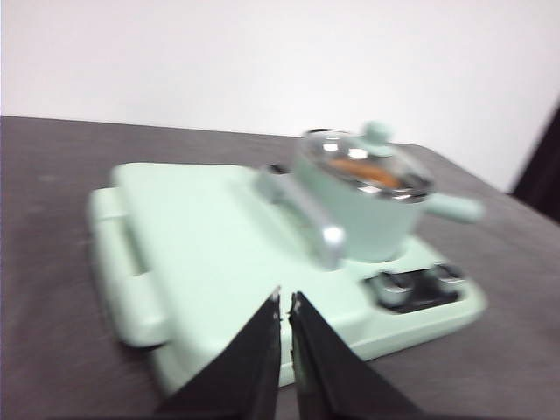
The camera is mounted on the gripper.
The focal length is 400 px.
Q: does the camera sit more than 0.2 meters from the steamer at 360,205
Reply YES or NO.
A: YES
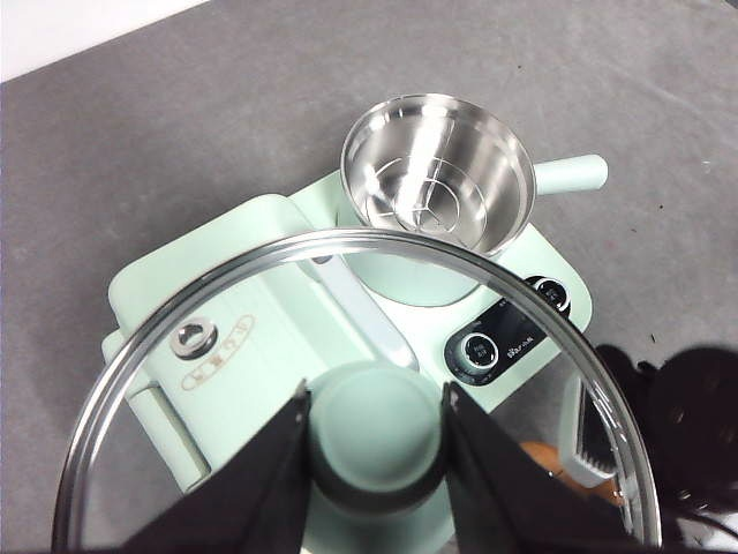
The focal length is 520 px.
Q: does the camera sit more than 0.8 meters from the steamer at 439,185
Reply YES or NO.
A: NO
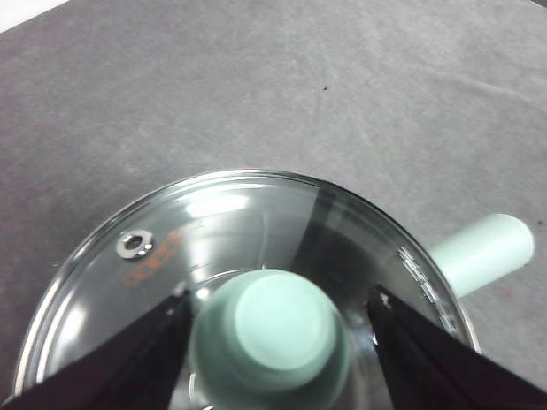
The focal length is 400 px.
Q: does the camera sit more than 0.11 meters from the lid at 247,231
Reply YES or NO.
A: YES
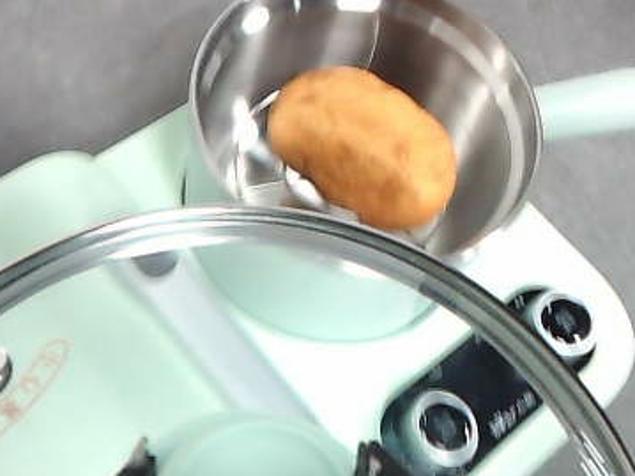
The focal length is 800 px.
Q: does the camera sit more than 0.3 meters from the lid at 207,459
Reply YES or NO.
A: NO
